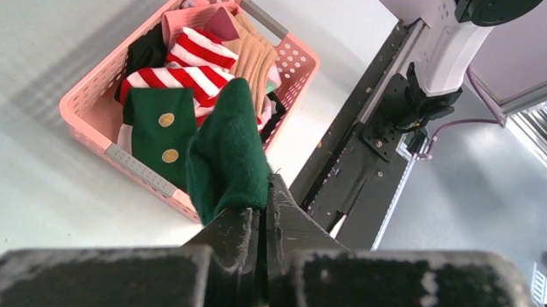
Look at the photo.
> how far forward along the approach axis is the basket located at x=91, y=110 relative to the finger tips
Still 22.9 cm.
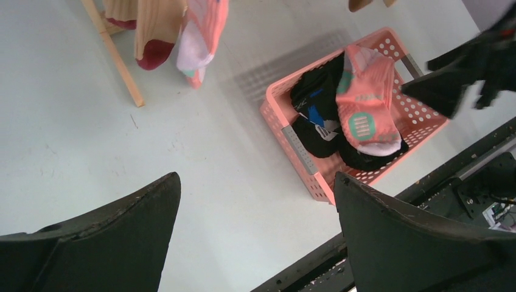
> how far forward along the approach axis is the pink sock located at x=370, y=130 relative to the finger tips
Still 22.7 cm.
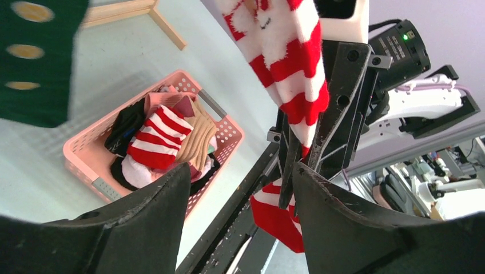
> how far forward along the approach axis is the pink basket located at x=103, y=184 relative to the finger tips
Still 8.7 cm.
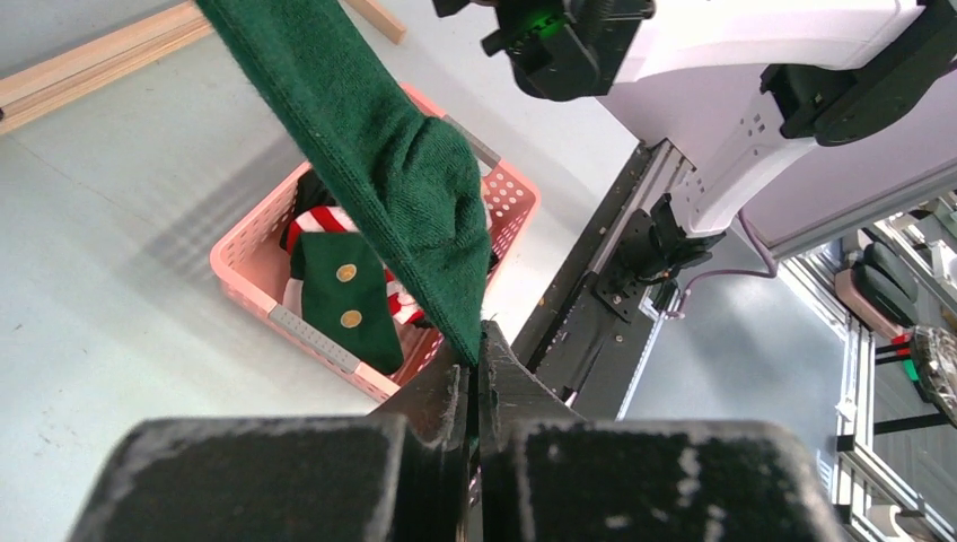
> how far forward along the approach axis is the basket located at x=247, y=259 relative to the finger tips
Still 21.5 cm.
